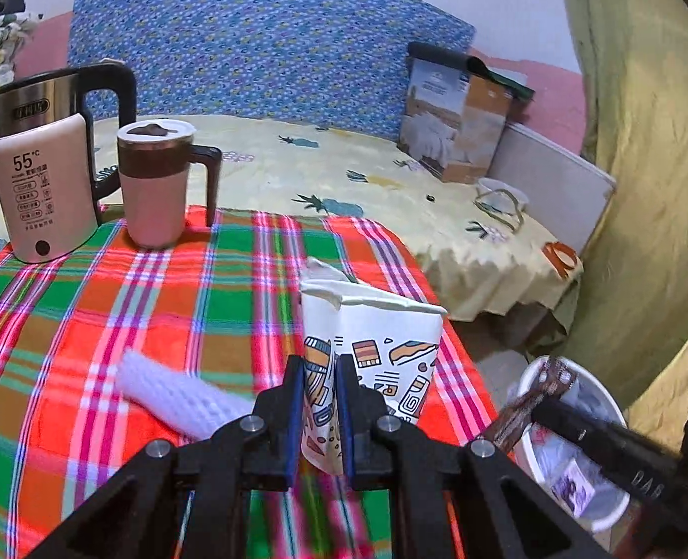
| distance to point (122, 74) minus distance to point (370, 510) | 5.7 centimetres |
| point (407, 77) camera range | 126.9 centimetres |
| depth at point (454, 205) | 94.6 centimetres |
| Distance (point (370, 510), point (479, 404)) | 14.6 centimetres |
